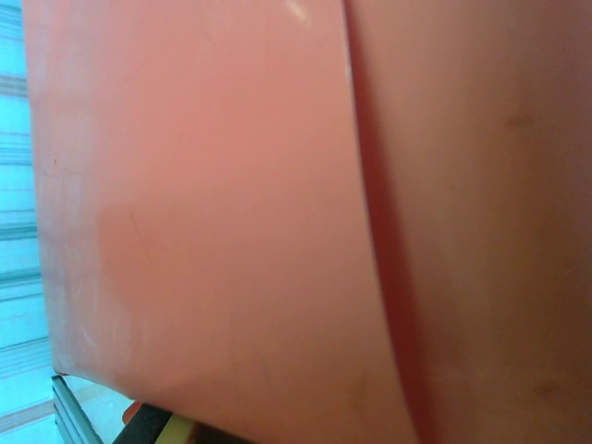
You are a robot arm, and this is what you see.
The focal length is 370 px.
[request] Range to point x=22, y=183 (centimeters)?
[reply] 56.4 centimeters
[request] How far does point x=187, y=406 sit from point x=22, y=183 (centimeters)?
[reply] 65.3 centimeters
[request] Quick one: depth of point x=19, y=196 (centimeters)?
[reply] 56.4 centimeters
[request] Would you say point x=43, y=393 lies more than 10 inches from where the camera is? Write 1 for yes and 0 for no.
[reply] 1
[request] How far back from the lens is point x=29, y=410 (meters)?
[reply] 0.593 meters
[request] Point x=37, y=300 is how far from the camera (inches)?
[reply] 23.0 inches
